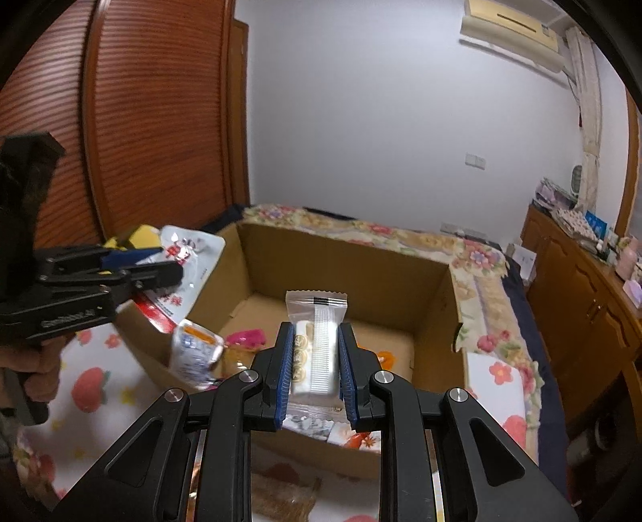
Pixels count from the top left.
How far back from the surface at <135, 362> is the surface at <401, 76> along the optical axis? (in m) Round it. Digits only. 1.1
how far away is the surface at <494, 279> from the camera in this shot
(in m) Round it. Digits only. 0.9
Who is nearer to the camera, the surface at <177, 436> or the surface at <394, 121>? surface at <177, 436>
